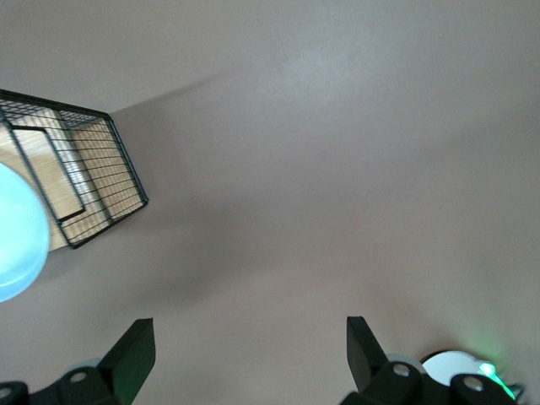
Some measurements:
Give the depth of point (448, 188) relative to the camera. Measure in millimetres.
578 millimetres.
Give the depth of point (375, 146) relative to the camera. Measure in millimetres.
555 millimetres.
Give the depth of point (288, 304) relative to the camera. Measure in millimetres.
604 millimetres.
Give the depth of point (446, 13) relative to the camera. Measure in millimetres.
520 millimetres.
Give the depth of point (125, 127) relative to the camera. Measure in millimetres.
524 millimetres.
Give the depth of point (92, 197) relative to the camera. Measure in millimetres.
390 millimetres.
